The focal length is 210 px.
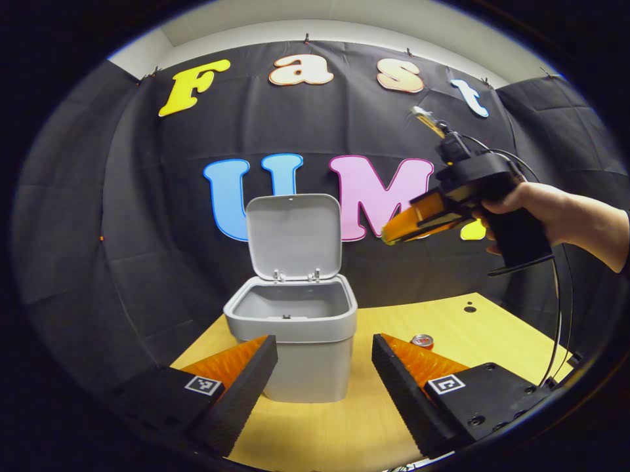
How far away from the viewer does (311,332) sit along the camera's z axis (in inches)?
10.50

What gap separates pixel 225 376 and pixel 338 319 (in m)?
0.210

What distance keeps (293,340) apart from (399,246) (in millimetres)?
551

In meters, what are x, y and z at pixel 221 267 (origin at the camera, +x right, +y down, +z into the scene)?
(-0.351, 0.132, 0.722)

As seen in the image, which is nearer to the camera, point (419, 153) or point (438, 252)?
point (419, 153)

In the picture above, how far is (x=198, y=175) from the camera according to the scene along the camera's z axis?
617 mm

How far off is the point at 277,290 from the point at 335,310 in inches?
5.66

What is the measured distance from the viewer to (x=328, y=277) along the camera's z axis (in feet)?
1.507

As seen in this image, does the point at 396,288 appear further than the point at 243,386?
Yes

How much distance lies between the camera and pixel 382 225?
668 mm

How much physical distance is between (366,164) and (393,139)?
0.147m

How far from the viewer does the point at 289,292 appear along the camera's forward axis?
1.567 feet

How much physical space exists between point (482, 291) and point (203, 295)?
4.227 feet

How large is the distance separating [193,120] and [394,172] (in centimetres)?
74.9

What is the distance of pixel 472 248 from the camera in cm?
68.6

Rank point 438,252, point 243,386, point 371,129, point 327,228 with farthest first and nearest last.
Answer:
point 438,252
point 371,129
point 327,228
point 243,386

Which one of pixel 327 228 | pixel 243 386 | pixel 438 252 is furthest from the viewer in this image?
pixel 438 252

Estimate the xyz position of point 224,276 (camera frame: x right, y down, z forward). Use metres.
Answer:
(-0.345, 0.171, 0.733)

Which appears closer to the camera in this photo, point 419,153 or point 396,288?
point 419,153

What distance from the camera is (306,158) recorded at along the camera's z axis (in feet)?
2.051

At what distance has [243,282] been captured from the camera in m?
0.736

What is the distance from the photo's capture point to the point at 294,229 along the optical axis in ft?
1.426

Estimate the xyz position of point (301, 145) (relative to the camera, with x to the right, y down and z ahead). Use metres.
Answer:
(-0.045, -0.331, 0.614)
